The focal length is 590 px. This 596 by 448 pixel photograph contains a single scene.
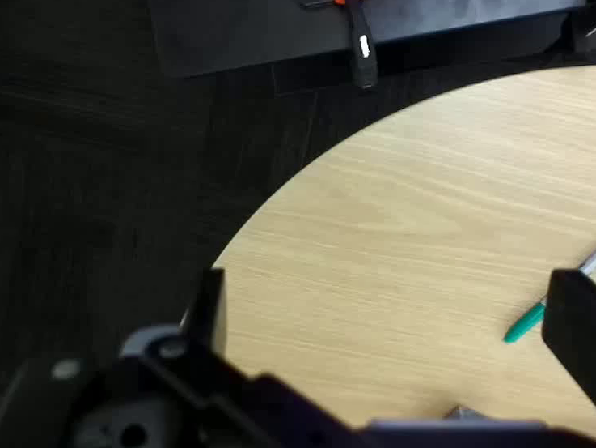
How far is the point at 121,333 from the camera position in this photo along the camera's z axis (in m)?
1.45

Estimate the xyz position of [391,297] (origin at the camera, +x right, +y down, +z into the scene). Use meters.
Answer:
(0.096, 0.076, 0.616)

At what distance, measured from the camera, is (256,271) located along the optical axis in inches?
24.81

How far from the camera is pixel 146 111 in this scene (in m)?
1.40

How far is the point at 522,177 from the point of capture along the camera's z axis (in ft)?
1.93

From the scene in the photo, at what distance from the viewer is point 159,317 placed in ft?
4.70

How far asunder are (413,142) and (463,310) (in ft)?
0.58

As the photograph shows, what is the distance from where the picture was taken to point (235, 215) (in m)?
1.39

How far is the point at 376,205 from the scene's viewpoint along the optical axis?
0.60m

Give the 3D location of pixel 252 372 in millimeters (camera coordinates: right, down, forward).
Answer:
(-50, 161, 645)

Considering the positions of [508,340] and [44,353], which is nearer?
[508,340]

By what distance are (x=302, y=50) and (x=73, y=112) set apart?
1016 mm

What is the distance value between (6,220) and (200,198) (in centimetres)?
50.5

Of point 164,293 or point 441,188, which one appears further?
point 164,293

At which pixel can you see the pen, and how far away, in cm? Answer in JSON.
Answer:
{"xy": [527, 321], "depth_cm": 59.1}

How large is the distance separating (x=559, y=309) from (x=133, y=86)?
136.6 cm

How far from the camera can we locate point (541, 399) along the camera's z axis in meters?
0.61

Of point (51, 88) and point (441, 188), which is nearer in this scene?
point (441, 188)
